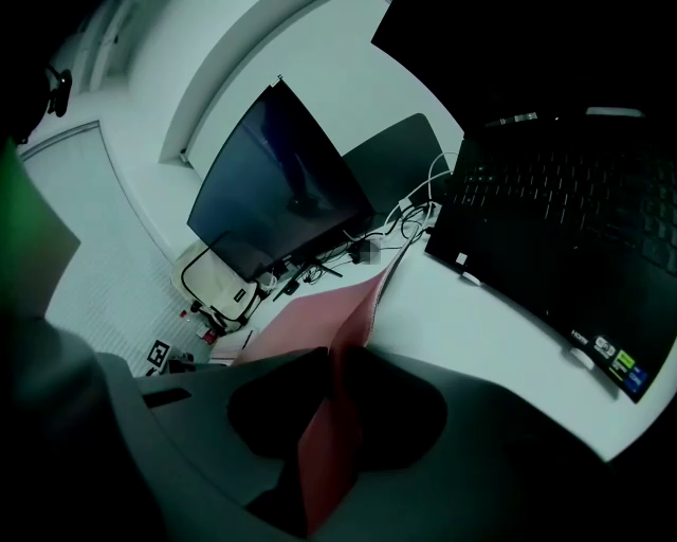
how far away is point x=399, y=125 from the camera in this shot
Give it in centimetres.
Close to 31.4 cm.

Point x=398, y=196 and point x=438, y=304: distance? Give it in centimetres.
Close to 35.3 cm.

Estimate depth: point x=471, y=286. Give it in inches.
7.5 in.

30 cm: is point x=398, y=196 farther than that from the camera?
Yes.

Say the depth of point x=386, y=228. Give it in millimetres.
Depth: 478 mm.

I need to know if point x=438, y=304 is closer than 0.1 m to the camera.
No.

